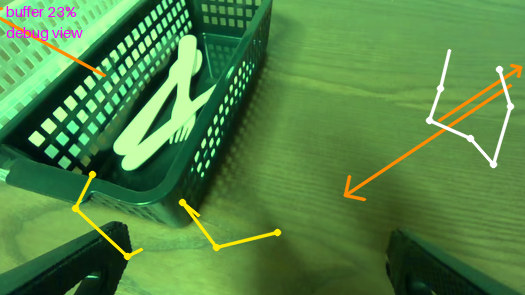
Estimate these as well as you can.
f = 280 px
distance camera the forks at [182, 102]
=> 28.9 cm, roughly.
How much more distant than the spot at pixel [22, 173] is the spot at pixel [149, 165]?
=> Depth difference is 10.5 cm.
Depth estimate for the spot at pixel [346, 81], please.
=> Maybe 32.3 cm.
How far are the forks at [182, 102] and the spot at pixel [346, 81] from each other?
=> Roughly 18.9 cm.
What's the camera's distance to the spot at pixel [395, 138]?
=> Depth: 27.3 cm.
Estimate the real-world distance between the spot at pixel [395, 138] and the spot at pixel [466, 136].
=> I get 7.1 cm.
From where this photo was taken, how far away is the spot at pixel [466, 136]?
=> That's 27.4 cm.
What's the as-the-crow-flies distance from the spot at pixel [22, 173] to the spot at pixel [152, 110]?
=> ~14.6 cm
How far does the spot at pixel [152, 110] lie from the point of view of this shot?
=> 28.6 cm from the camera.
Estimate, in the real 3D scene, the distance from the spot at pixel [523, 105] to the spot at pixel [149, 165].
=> Looks like 39.1 cm.
